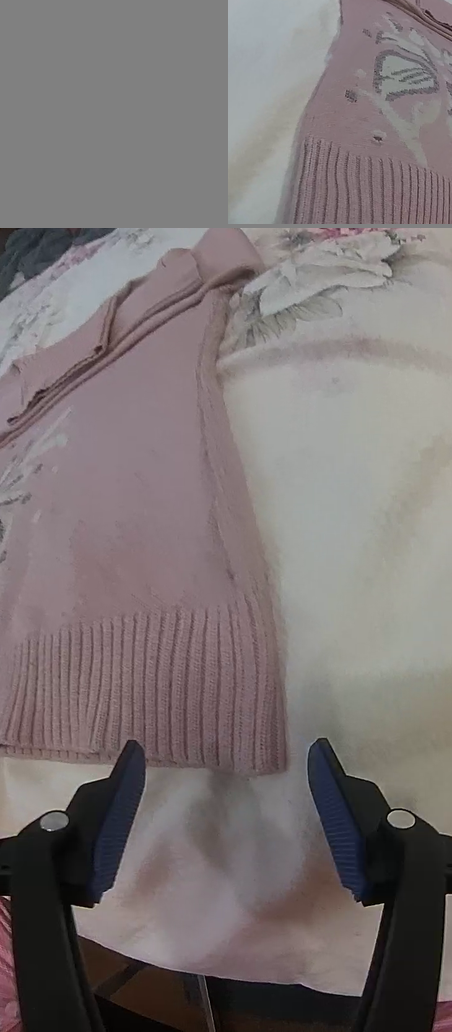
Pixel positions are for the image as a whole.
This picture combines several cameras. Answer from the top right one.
In this photo, of the spot at pixel x=323, y=217 and the pink knitted sweater @ x=427, y=117, the one closer to the camera is the spot at pixel x=323, y=217.
Going straight from the spot at pixel x=289, y=185 to the pink knitted sweater @ x=427, y=117 covers 15.5 centimeters.
The range from the camera to the spot at pixel x=433, y=165 is 21.2 centimeters.
The distance from the camera to the spot at pixel x=289, y=185 is 15.5 centimeters.
The spot at pixel x=262, y=58 appears at a camera distance of 19.9 centimeters.
The range from the camera to the spot at pixel x=392, y=62 is 26.4 centimeters.
